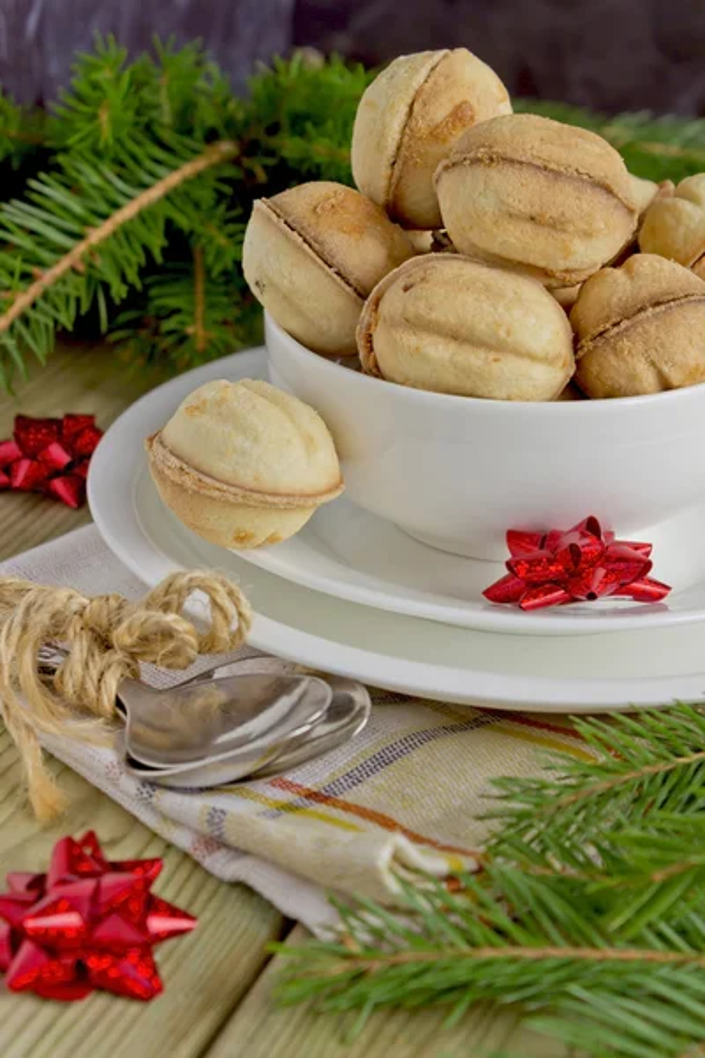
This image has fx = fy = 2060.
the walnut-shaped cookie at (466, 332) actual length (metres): 0.044
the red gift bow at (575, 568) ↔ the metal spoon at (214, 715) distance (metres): 0.083
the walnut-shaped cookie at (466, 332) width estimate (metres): 0.027
